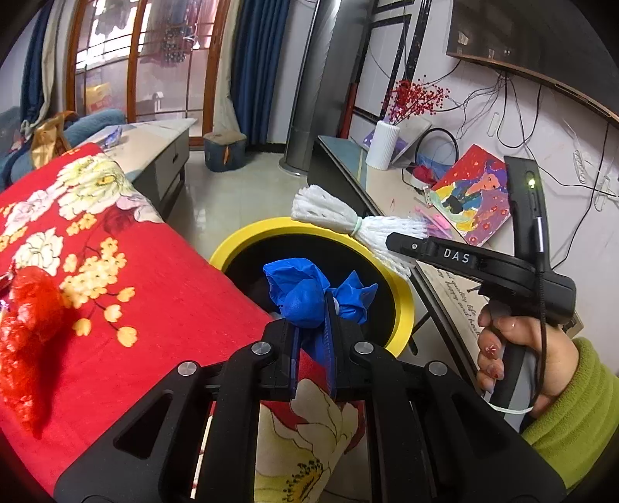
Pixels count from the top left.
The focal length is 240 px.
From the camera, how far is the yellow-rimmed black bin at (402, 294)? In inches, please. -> 12.1 inches
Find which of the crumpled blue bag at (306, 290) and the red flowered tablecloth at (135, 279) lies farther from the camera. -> The red flowered tablecloth
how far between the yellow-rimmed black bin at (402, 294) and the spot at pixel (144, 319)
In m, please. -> 0.303 metres
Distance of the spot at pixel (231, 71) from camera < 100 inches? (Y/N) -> Y
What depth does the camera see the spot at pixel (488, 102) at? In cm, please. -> 55.7 centimetres
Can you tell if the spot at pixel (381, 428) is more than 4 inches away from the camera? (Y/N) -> N
